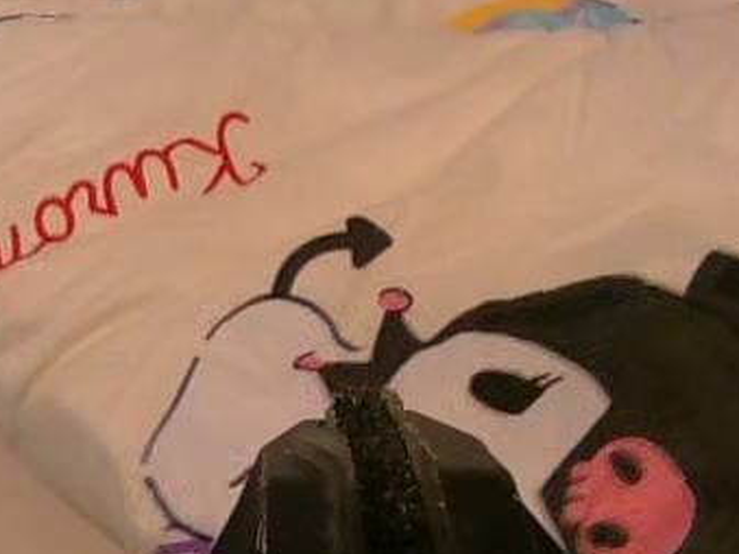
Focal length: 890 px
### What's the depth of the surface at (349, 326) in this frame?
A) 11.9 inches B) 22.2 inches
A

### Distance, the surface at (393, 145) to the surface at (177, 64)?
A) 4.4 inches B) 2.1 inches
A

### Judging from the image, how far is the surface at (297, 439) from the surface at (349, 326)?
A) 32.4 inches B) 8.4 inches C) 16.5 inches
B

### How far from the camera would you say the surface at (330, 127) is?
A) 15.0 inches B) 9.8 inches
A

### Give me the range from the camera to the surface at (546, 75).
A) 15.2 inches B) 47.4 inches C) 8.6 inches D) 26.9 inches
A

